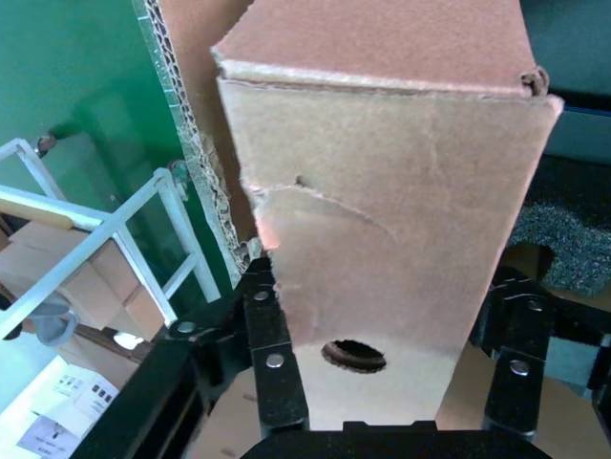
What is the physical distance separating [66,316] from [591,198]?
130.2 centimetres

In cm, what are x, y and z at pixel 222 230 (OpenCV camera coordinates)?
(-3.3, 0.1, 17.1)

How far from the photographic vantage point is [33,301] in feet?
3.48

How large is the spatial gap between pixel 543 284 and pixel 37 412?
7.807 feet

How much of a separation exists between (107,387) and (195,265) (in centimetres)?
84.9

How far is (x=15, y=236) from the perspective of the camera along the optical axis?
1.32 metres

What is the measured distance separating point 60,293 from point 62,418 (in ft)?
3.82

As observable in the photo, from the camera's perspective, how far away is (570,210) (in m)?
0.28

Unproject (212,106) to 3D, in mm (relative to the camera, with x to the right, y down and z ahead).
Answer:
(-30, -40, 138)

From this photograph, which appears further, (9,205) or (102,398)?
(102,398)

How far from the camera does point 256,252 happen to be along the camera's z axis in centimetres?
18.2

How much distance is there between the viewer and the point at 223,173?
15.3 centimetres

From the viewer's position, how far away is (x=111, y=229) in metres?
1.23

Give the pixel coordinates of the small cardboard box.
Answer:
[387,191]

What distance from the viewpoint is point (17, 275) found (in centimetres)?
121.4

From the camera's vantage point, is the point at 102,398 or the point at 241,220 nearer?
the point at 241,220

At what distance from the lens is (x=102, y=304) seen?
1.25 metres

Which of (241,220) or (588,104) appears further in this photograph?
(588,104)
